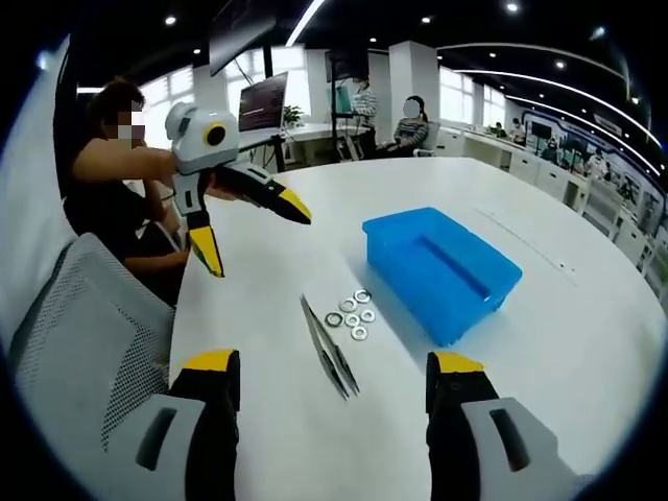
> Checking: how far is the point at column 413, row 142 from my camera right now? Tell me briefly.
Somewhere near 189.8 cm.
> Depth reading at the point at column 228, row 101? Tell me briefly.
About 297.4 cm.
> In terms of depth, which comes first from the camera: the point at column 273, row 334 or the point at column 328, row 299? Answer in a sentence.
The point at column 273, row 334 is nearer.
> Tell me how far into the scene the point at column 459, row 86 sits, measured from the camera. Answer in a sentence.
The point at column 459, row 86 sits about 341.7 cm away.
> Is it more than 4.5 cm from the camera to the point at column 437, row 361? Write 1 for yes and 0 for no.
1
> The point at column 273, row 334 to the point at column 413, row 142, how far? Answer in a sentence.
I get 223.9 cm.
